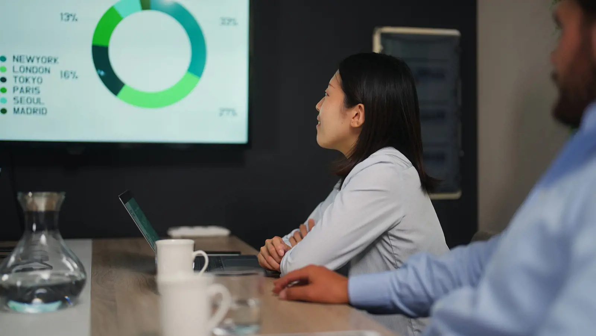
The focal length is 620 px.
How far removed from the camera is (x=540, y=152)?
2.95 meters

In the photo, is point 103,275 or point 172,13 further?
point 172,13

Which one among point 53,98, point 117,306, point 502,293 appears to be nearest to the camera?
point 502,293

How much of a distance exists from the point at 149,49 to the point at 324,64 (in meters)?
0.86

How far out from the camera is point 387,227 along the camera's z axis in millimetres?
1652

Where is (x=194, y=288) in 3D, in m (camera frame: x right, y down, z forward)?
(-0.17, 0.19, 0.98)

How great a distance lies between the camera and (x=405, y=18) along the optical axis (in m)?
3.21

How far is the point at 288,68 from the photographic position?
10.1ft

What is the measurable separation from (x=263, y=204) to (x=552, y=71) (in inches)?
85.4

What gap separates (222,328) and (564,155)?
620mm

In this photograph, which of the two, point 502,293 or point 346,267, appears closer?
point 502,293

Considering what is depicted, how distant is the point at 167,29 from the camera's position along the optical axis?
2830mm

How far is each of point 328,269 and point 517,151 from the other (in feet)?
6.58

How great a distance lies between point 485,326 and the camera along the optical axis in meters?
0.89

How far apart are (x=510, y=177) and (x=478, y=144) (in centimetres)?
30

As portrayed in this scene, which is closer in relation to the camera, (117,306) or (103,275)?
(117,306)

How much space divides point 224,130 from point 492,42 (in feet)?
4.93

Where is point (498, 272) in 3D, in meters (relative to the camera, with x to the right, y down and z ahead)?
(0.29, 0.15, 0.90)

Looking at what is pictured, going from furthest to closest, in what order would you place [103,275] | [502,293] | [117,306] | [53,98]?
[53,98] > [103,275] > [117,306] > [502,293]

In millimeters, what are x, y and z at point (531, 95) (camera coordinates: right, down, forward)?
(1138, -351, 3008)

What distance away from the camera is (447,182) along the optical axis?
3.26 m

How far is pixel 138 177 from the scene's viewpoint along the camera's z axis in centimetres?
289

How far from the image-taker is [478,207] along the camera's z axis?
3.36m
